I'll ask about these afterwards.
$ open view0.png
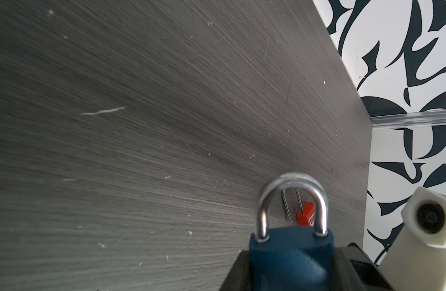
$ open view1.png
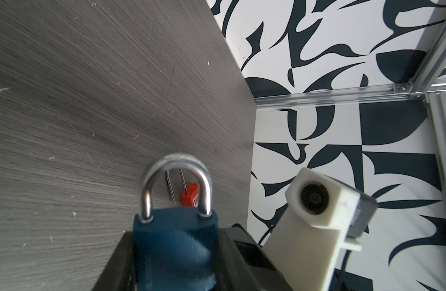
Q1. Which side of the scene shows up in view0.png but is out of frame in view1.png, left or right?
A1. left

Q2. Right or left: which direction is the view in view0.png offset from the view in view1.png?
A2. left

